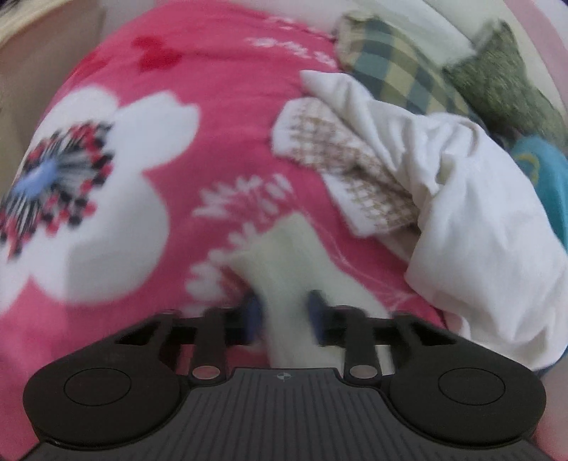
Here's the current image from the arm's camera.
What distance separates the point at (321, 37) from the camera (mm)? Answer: 446 millimetres
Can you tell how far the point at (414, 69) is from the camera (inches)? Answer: 15.7 inches
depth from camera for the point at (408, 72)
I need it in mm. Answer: 392 millimetres
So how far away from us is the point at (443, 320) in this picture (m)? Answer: 0.224 metres
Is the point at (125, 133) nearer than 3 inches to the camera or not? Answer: no
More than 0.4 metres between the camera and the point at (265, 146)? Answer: no
